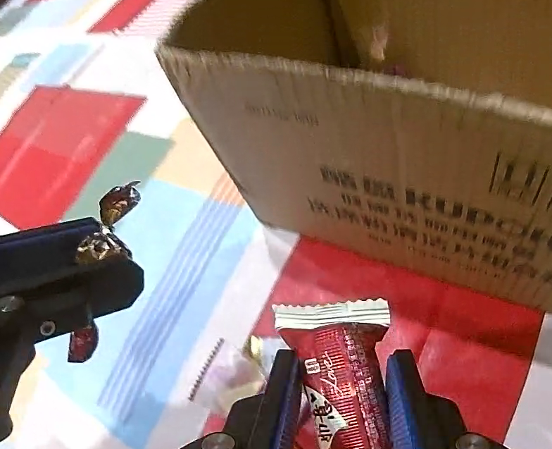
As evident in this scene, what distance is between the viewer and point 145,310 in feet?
0.93

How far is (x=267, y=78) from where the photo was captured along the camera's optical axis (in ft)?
0.47

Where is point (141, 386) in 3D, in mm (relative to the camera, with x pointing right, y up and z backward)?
(-89, -102, -258)

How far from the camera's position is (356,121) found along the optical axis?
14.0 cm

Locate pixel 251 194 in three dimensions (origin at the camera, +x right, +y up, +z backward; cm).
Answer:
(-1.4, 1.7, -24.9)

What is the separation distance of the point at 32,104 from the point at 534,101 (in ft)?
1.83

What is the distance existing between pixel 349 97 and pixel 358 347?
7.5 centimetres

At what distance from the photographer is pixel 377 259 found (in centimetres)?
24.8

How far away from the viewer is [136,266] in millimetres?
141

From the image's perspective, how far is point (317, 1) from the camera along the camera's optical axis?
25.9cm

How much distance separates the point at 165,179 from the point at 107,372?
0.15 meters

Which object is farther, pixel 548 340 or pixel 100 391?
pixel 100 391

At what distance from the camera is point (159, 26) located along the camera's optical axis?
47.9cm

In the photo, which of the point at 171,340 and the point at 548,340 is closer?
the point at 548,340

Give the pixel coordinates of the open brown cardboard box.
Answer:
[478, 183]

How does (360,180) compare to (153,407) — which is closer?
(360,180)

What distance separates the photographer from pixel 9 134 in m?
0.47

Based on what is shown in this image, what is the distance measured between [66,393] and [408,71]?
1.112 feet
